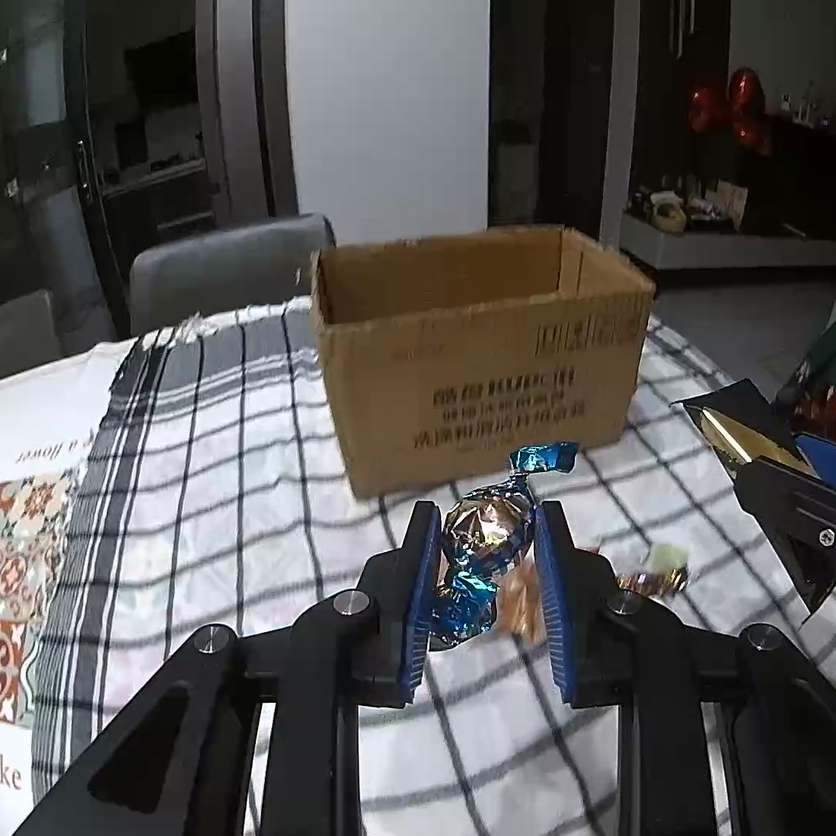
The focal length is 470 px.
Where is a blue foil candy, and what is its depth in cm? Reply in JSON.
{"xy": [489, 526], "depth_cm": 11.6}
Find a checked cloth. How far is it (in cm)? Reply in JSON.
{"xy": [215, 505], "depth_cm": 33.7}
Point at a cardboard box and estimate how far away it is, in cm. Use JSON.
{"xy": [460, 351], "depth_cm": 29.2}
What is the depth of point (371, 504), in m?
0.350
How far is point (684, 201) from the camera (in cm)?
233.3
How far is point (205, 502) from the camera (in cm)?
34.0
